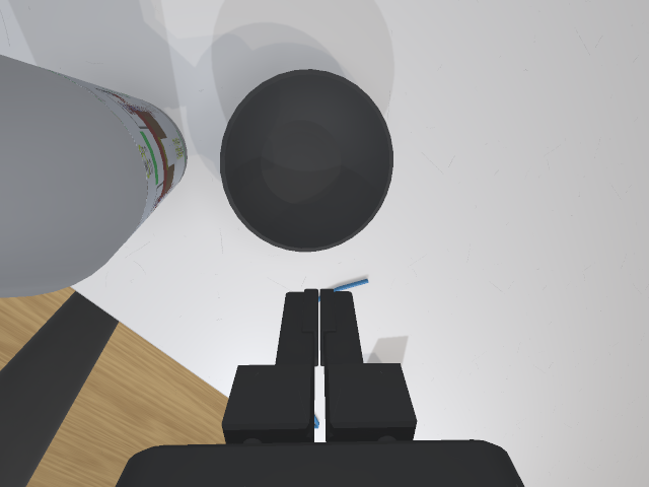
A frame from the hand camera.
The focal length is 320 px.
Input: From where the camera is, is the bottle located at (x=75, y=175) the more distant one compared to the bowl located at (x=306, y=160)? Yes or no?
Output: no
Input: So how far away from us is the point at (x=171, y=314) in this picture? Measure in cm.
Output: 26.4 centimetres
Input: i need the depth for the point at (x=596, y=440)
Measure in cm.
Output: 55.4 centimetres
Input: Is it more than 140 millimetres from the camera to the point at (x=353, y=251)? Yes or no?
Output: yes
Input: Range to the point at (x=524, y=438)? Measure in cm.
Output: 48.5 centimetres
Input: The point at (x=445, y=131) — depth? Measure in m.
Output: 0.277 metres
